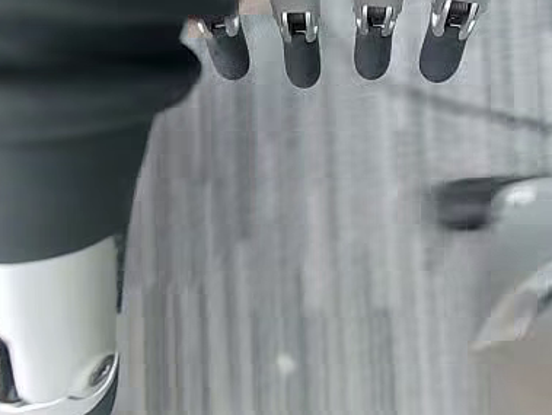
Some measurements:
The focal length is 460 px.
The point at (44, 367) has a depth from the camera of 7 centimetres.
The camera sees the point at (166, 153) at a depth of 76 centimetres.
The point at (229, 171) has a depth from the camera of 72 centimetres.
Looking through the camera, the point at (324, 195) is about 67 centimetres away.
